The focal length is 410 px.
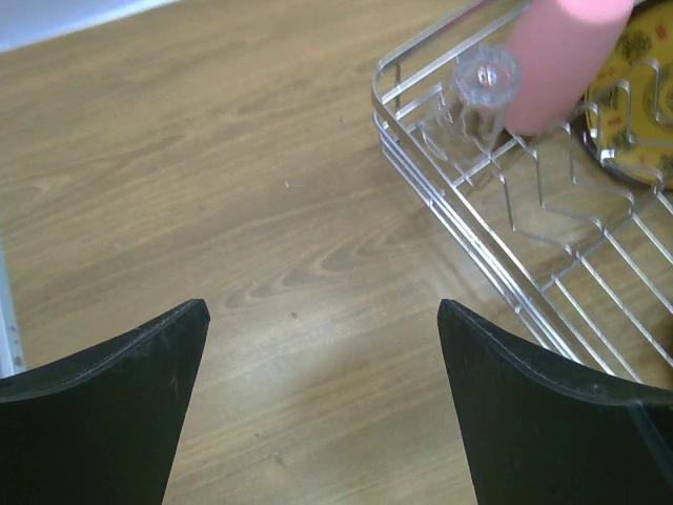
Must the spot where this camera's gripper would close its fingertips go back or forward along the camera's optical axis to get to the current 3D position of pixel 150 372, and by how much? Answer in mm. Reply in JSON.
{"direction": "back", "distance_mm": 43}

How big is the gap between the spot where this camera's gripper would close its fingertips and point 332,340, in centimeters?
19.6

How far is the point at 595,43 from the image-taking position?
27.0 centimetres

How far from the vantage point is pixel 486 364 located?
10.3 cm

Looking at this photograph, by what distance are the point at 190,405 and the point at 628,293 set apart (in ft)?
1.237

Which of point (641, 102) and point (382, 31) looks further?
point (382, 31)

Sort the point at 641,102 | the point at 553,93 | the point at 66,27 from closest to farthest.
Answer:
the point at 553,93, the point at 641,102, the point at 66,27

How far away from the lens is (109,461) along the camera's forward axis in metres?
0.088

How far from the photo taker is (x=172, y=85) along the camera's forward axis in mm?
391

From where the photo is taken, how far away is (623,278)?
0.351 metres

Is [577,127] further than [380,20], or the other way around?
[380,20]

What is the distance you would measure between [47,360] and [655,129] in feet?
1.740

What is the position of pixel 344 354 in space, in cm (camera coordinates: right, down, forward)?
(0.4, 7.9, 33.7)

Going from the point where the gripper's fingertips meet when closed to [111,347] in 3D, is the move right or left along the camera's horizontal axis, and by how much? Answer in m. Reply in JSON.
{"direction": "left", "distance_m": 0.048}

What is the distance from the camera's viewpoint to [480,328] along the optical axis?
0.111m

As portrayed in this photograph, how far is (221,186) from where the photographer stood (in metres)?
0.368

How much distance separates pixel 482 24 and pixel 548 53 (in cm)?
15.8

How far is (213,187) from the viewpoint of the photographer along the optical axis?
368 mm

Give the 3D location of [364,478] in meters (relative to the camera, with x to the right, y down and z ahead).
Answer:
(0.019, 0.170, 0.315)

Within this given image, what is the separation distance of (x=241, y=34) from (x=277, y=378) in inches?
12.98

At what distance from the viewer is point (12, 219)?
14.21 inches

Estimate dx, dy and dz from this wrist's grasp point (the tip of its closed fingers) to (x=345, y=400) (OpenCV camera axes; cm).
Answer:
(1.1, 9.5, 17.9)

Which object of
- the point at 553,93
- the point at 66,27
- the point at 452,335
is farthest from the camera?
the point at 66,27

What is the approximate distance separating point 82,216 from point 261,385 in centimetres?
21.8

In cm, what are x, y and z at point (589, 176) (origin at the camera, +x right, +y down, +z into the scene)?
(22.8, -7.4, 37.2)

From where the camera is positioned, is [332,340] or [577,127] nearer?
[332,340]

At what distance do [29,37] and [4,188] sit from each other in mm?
158
